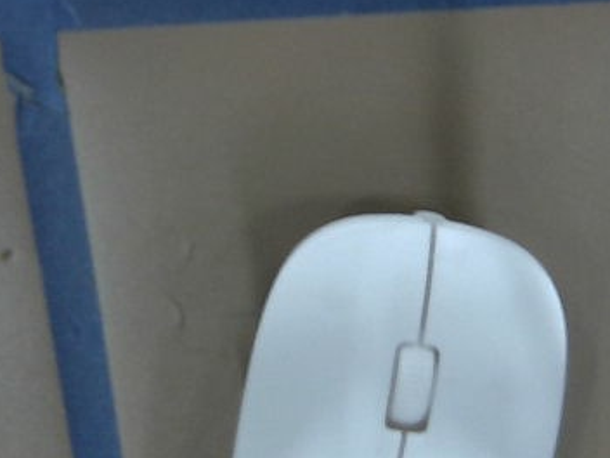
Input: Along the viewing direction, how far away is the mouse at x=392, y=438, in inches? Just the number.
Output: 5.7
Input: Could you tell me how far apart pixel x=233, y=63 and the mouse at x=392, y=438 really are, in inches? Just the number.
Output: 2.9
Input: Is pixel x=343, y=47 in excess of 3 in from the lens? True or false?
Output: True.
